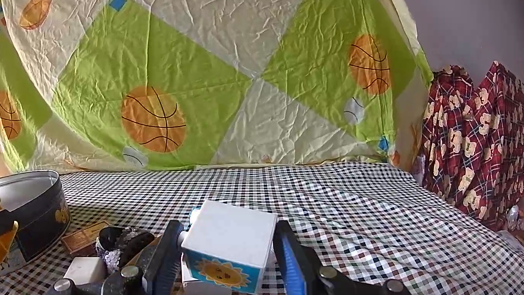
> How much jaw opening does the white sun box located at (230, 246) require?
I'd put it at 38 mm.
> If I'm looking through this camera, how far away is the white sun box located at (230, 246)?
97 mm, roughly.
